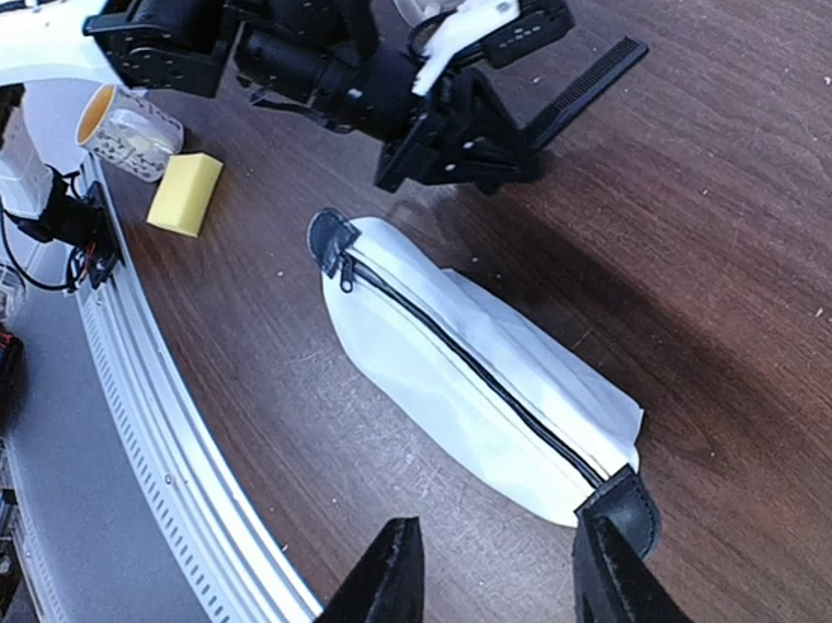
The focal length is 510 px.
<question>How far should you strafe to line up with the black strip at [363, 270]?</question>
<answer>left: 6.7 cm</answer>
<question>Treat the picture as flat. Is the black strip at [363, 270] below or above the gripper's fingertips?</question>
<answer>above</answer>
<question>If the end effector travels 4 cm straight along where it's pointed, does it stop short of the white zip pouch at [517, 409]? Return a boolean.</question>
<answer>true</answer>
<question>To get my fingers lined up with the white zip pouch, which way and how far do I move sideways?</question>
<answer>right: 0.9 cm</answer>
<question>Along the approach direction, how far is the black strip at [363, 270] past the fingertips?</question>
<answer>17.4 cm</answer>
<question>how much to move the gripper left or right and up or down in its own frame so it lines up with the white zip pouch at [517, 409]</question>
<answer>right: 0.9 cm; down: 4.7 cm</answer>
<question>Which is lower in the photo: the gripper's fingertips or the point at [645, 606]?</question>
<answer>the point at [645, 606]</answer>
